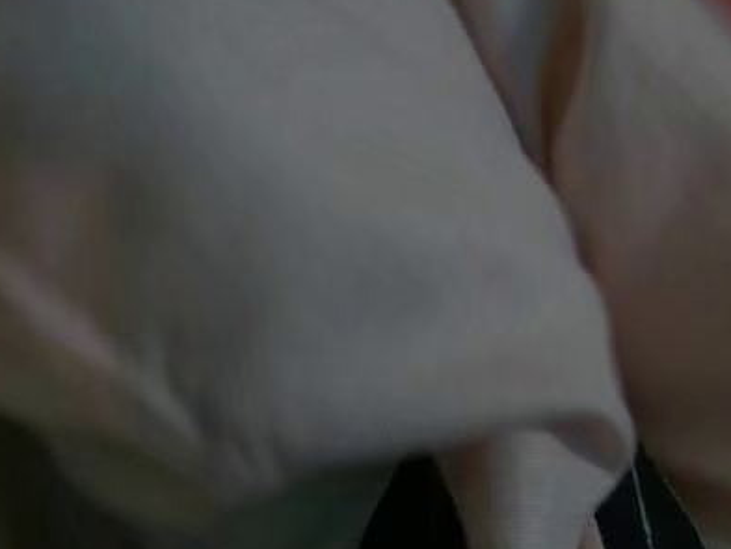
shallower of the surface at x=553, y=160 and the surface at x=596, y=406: surface at x=596, y=406
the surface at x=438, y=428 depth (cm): 6.7
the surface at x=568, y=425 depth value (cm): 6.8
